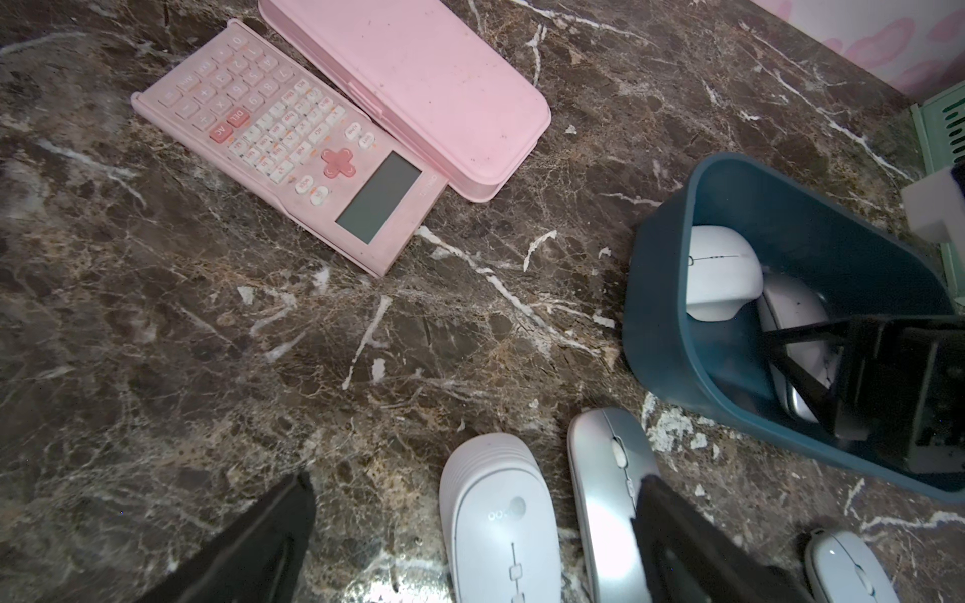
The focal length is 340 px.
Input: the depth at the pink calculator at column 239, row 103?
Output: 196 millimetres
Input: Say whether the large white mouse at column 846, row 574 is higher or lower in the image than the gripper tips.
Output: lower
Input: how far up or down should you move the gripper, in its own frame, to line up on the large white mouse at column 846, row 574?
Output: 167 millimetres down
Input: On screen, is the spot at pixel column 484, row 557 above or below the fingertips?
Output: below
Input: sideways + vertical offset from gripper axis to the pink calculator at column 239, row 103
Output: 135 millimetres to the left, 95 millimetres up
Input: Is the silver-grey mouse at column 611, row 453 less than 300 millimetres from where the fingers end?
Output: yep
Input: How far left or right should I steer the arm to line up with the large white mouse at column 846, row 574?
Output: 251 millimetres to the right
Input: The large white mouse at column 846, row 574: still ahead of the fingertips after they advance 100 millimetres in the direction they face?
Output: nope
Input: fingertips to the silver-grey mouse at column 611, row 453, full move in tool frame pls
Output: 83 millimetres to the right, 79 millimetres down, 79 millimetres forward
